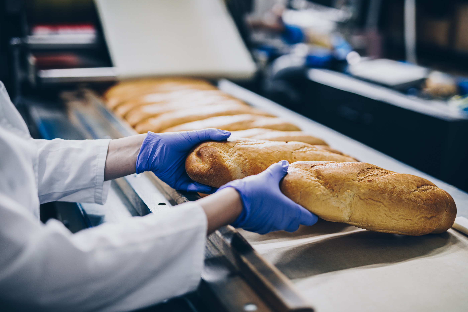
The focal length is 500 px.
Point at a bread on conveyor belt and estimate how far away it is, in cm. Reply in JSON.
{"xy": [369, 196], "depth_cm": 86.0}
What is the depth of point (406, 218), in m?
0.863
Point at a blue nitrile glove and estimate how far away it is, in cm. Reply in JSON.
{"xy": [268, 203], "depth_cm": 80.1}
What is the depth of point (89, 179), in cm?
96.3
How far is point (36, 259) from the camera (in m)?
0.666
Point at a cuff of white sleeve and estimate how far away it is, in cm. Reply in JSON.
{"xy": [100, 172], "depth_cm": 96.3}
